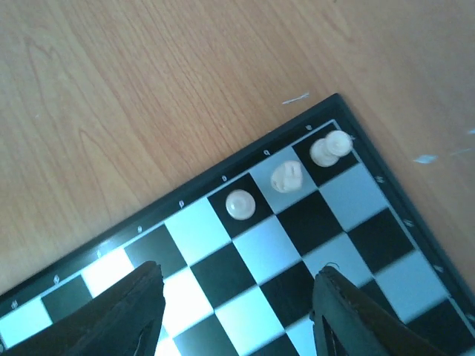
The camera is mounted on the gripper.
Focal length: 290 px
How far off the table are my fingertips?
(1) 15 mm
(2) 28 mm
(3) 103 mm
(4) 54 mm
3
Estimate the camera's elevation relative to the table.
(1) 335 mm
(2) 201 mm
2
